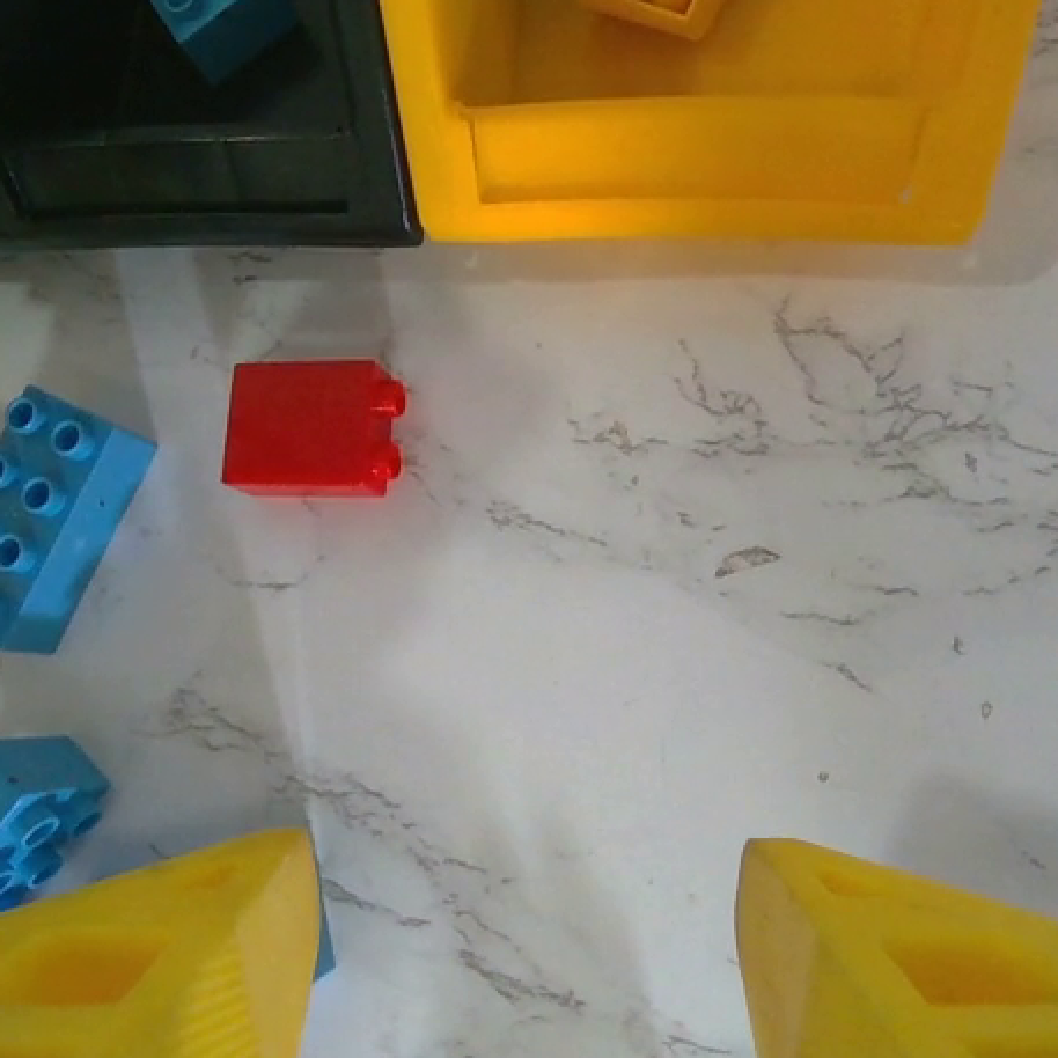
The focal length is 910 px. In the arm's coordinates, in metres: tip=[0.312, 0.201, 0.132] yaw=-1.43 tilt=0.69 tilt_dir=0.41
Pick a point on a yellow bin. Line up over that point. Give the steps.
Yellow bin: at (709, 151)
Spot straight below the gripper: (644, 806)
Error right in the picture ~ 0.022 m
Error up in the picture ~ 0.134 m
Picture right, in the arm's axes = (cos(yaw), sin(yaw)) = (cos(-1.43), sin(-1.43)) = (0.140, -0.990)
Picture up, in the arm's axes = (-sin(yaw), cos(yaw)) = (0.990, 0.140)
Move = error right * picture right + error up * picture up = 0.022 * (0.140, -0.990) + 0.134 * (0.990, 0.140) = (0.136, -0.003) m
New position = tip + move = (0.312, 0.201) + (0.136, -0.003) = (0.448, 0.198) m
Length of the move = sqrt(0.136**2 + (-0.003)**2) = 0.136 m
Lined up before moving (within 0.02 m)? 0.136 >= 0.02, so no
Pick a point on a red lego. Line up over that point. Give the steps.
Red lego: at (318, 427)
Spot straight below the gripper: (644, 806)
Error right in the picture ~ -0.075 m
Error up in the picture ~ 0.088 m
Picture right, in the arm's axes = (cos(yaw), sin(yaw)) = (cos(-1.43), sin(-1.43)) = (0.140, -0.990)
Picture up, in the arm's axes = (-sin(yaw), cos(yaw)) = (0.990, 0.140)
Move = error right * picture right + error up * picture up = -0.075 * (0.140, -0.990) + 0.088 * (0.990, 0.140) = (0.077, 0.087) m
New position = tip + move = (0.312, 0.201) + (0.077, 0.087) = (0.389, 0.288) m
Length of the move = sqrt(0.077**2 + 0.087**2) = 0.116 m
Lined up before moving (within 0.02 m)? 0.116 >= 0.02, so no
